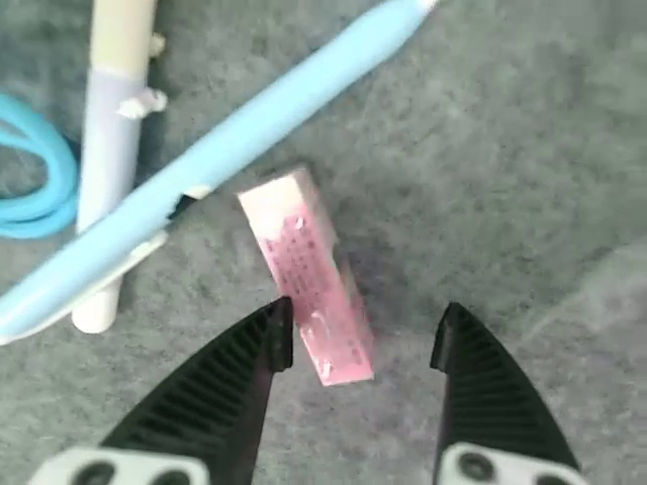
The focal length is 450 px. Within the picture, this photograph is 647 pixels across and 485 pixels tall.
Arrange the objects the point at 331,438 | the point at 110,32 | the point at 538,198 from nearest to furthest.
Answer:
the point at 110,32, the point at 538,198, the point at 331,438

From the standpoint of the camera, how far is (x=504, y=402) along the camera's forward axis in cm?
9.2

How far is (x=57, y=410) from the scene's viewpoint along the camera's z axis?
15.1 cm

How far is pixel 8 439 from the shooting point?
0.512ft

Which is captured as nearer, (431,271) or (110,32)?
(110,32)

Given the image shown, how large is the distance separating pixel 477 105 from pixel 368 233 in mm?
44

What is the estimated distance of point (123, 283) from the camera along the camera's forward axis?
0.135m

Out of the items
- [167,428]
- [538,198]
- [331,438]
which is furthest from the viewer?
[331,438]

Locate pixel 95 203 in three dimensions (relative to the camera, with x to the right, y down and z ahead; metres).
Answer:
(-0.060, -0.010, 0.116)

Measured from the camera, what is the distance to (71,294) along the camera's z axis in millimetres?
115

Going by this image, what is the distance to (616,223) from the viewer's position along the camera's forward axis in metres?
0.127

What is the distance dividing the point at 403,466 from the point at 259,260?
0.088 meters

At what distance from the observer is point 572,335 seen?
0.455 feet

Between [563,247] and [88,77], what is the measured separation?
0.136 m

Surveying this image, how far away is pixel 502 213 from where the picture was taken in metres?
0.127

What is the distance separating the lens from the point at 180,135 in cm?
12.2

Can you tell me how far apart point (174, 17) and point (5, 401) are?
5.28 inches

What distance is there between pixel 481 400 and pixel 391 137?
68 millimetres

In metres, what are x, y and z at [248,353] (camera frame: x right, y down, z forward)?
(-0.020, 0.026, 0.106)

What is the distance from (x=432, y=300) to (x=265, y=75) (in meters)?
0.078

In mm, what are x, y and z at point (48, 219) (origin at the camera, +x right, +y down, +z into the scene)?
(-78, -6, 125)

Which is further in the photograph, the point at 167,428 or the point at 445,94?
the point at 445,94

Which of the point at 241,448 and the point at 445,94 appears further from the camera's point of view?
the point at 445,94
